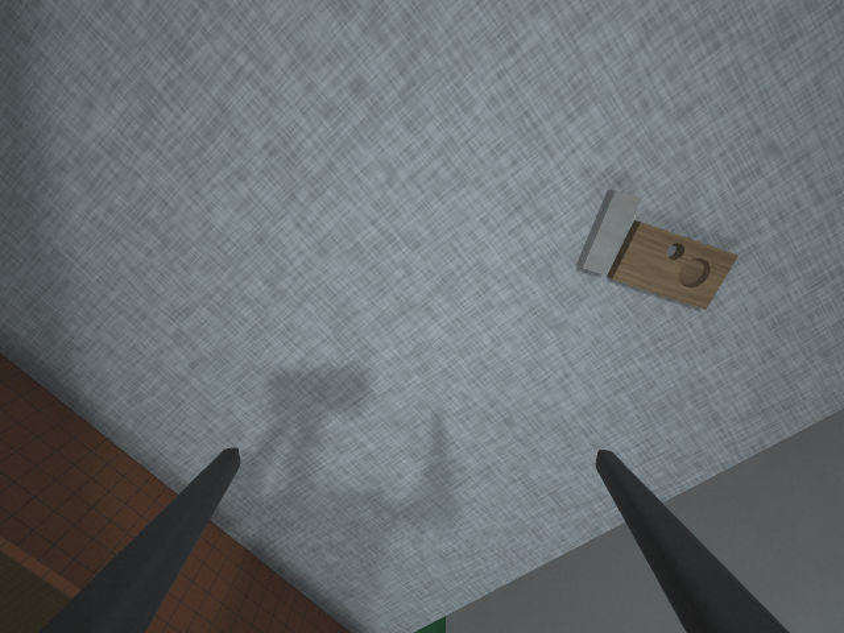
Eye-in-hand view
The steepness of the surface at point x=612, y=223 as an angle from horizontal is 0 degrees.
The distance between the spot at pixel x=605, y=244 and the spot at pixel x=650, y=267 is 5.8 cm.
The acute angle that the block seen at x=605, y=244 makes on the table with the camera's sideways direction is 74 degrees.
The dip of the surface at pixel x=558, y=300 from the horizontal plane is 0 degrees.
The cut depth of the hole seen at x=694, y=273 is 1.1 cm.
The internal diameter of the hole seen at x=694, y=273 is 3.2 cm.
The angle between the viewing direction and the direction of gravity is 20 degrees.
